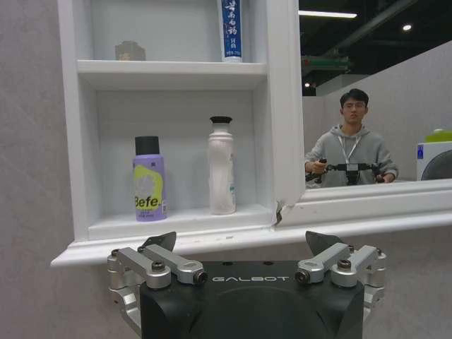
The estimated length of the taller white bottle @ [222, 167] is 141mm.
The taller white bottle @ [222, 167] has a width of 35mm.
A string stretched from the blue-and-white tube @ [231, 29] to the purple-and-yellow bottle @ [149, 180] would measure 255mm.
